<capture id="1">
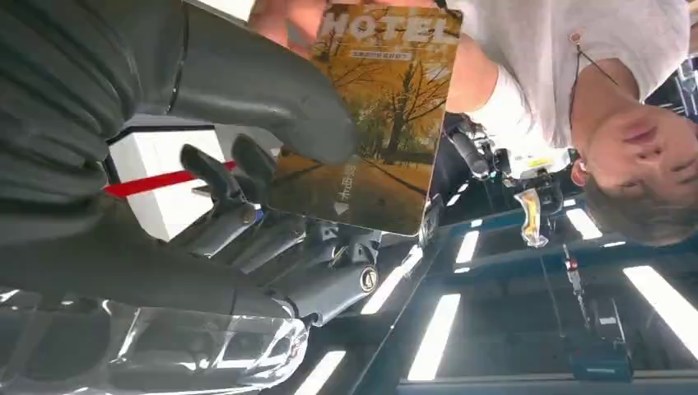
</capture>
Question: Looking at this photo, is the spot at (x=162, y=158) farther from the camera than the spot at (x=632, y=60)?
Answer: Yes.

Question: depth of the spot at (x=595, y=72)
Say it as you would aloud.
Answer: Sixty-eight centimetres.

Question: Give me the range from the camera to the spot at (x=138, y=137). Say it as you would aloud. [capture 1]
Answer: One hundred ninety-one centimetres.

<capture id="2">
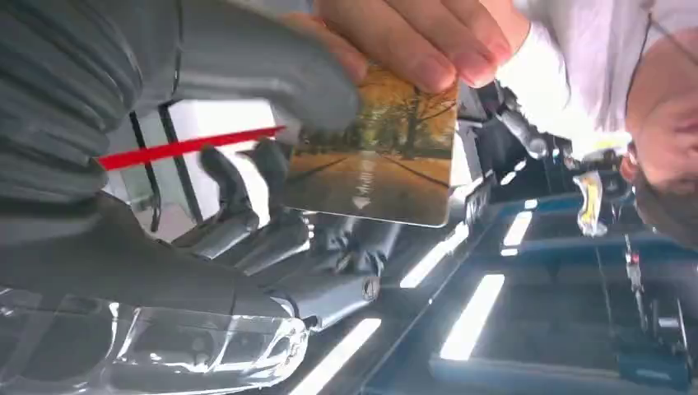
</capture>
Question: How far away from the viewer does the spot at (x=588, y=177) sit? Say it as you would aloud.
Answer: One hundred thirty-nine centimetres.

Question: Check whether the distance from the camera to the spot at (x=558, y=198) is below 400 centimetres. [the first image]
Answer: Yes.

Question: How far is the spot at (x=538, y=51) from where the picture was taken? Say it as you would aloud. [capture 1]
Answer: Seventy centimetres.

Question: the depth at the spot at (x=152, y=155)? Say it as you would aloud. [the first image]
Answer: One hundred ninety-six centimetres.

